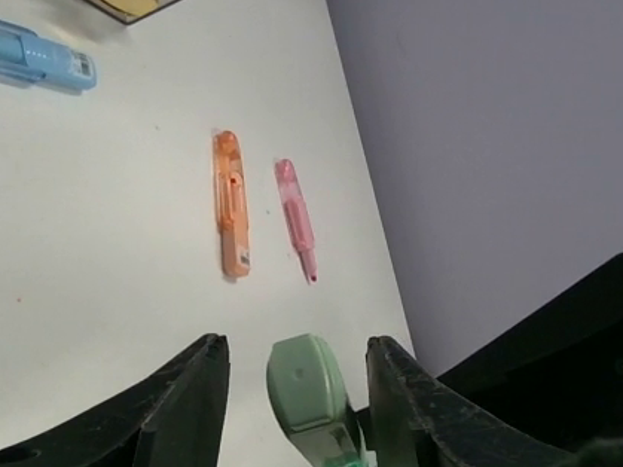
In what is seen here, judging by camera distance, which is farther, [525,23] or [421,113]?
[421,113]

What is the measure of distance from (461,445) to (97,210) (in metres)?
0.30

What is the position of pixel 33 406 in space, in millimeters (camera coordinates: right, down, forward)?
(-130, 81, 267)

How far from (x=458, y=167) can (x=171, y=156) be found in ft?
1.63

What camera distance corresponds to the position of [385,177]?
0.85m

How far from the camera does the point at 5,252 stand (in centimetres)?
27.6

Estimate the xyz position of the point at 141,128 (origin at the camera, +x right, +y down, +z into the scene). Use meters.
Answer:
(-0.111, -0.068, 0.390)

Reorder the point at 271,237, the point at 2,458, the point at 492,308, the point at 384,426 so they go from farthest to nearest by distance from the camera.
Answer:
the point at 492,308, the point at 271,237, the point at 384,426, the point at 2,458

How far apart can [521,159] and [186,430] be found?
0.75 meters

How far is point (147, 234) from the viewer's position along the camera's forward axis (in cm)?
36.9

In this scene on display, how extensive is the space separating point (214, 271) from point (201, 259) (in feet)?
0.05

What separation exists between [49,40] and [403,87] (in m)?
0.59

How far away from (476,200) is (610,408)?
2.092 ft

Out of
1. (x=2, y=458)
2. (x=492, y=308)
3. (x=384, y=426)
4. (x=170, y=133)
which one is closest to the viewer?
(x=2, y=458)

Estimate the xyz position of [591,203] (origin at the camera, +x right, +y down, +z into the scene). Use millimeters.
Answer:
(357, -38, 740)

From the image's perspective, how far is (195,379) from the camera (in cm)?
10.8

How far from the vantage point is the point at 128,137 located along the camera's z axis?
0.38m

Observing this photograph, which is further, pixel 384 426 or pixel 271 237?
pixel 271 237

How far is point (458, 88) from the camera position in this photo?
798 millimetres

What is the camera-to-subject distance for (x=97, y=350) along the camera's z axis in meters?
0.31

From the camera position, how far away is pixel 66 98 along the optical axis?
1.102ft

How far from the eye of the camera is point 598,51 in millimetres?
722

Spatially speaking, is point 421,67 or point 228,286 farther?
point 421,67
